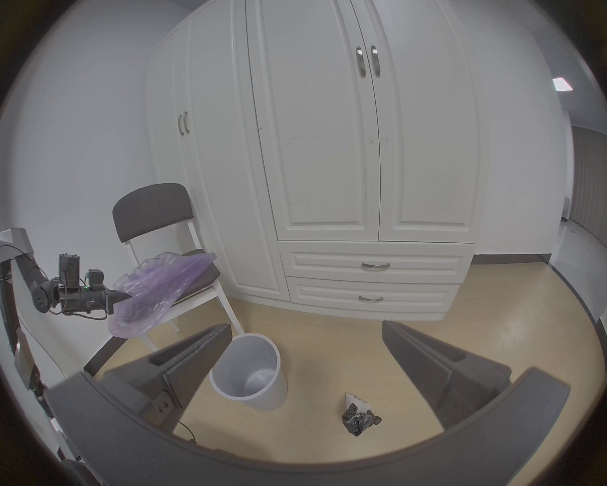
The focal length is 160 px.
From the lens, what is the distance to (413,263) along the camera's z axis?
548 mm

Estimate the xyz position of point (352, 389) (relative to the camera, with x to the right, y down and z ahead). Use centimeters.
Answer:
(18.3, 54.7, 47.1)

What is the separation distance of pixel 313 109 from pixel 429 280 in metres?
0.761

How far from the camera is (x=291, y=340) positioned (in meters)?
0.717

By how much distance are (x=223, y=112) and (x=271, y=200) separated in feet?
1.361

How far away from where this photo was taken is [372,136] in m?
0.422

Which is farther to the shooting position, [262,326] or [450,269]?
[262,326]

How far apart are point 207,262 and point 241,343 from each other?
0.323 m

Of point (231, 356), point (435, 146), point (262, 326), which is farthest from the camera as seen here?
point (262, 326)

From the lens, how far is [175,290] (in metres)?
0.434

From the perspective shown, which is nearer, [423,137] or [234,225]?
[423,137]

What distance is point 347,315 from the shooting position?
0.787 m

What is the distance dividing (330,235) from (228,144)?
1.780 ft

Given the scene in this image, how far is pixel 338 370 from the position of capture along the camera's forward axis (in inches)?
21.76

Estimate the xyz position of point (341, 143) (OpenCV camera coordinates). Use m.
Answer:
(0.120, -0.312, 0.459)

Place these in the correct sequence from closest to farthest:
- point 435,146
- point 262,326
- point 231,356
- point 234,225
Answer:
1. point 435,146
2. point 231,356
3. point 234,225
4. point 262,326

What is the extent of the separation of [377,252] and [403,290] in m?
0.226

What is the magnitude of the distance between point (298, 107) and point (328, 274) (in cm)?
64.0

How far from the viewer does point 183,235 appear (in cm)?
89.5

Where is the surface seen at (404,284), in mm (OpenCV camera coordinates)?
(417, 171, 603)

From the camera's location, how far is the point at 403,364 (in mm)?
65

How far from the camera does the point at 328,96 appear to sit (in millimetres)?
399

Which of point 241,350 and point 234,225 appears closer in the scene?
point 241,350
